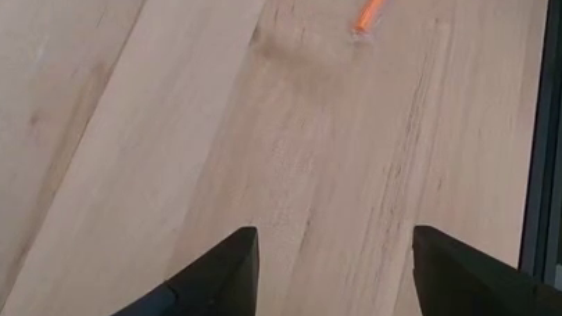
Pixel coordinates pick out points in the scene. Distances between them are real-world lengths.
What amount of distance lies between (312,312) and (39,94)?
134mm

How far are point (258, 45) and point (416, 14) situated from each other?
88mm

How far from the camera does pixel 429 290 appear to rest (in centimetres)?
9.4

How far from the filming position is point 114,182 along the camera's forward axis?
0.170 metres

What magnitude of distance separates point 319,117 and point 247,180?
4.4 cm

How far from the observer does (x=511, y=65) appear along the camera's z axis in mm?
238

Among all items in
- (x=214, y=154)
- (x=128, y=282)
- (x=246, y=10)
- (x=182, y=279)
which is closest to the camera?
(x=182, y=279)

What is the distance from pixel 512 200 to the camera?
21.5 centimetres

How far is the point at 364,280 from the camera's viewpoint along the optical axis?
0.184m

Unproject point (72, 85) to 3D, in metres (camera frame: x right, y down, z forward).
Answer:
(-0.080, -0.028, 0.176)

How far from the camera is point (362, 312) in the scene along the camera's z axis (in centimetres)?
18.1

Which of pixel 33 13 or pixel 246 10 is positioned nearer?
pixel 33 13

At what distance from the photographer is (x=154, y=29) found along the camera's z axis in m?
0.191

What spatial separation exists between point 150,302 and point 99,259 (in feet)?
0.347

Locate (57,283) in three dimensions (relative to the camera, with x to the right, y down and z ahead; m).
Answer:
(-0.077, 0.044, 0.156)

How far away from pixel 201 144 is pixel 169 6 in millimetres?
63

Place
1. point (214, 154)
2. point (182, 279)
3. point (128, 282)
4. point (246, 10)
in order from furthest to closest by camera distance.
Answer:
point (246, 10)
point (214, 154)
point (128, 282)
point (182, 279)

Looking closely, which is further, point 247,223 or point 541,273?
point 541,273

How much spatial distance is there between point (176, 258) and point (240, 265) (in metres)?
0.093

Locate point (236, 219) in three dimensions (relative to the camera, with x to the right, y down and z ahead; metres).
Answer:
(-0.017, 0.025, 0.178)

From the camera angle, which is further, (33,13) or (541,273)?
(541,273)

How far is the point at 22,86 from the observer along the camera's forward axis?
171 mm

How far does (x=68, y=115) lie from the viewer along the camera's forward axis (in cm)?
17.3
